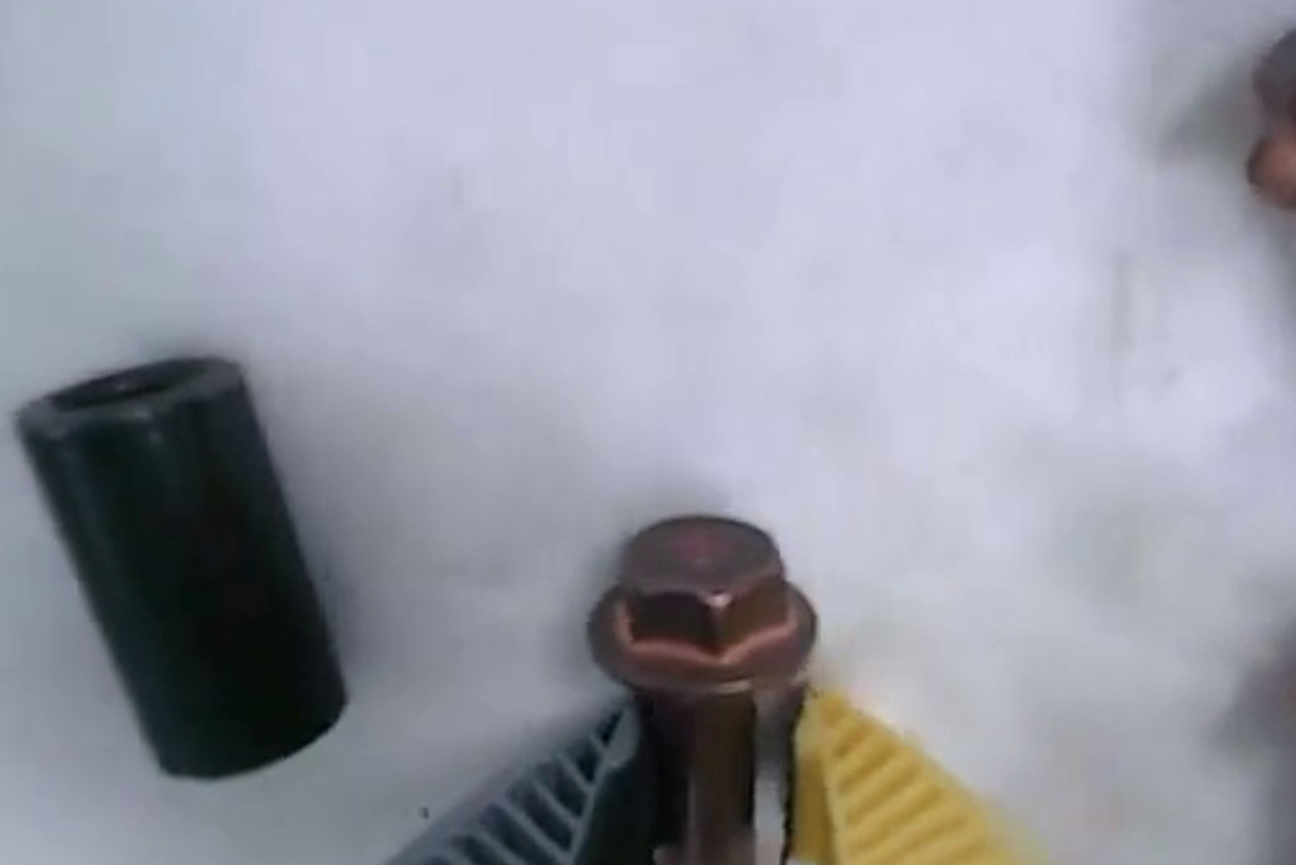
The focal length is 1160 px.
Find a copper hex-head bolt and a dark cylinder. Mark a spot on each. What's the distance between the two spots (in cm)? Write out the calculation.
Copper hex-head bolt: pixel (700, 628), depth ≈ 10.5 cm
Dark cylinder: pixel (151, 455), depth ≈ 10.2 cm
Difference across the image ≈ 5.0 cm
Depth difference = 10.5 - 10.2 = 0.3 cm
Total distance = √(difference across the image² + depth difference²) = √(5.0² + 0.3²) = 5.0 cm
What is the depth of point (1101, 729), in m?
0.124
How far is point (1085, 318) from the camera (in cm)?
10.9
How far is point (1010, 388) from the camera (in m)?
0.112
